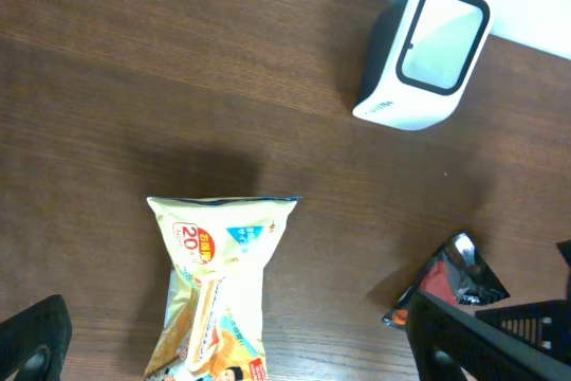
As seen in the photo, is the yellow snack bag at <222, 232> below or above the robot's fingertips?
Above.
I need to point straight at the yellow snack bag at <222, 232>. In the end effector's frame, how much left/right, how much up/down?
Left 1.5 cm and down 8.4 cm.
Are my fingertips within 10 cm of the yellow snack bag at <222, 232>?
No.
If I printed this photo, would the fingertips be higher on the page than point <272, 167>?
No.
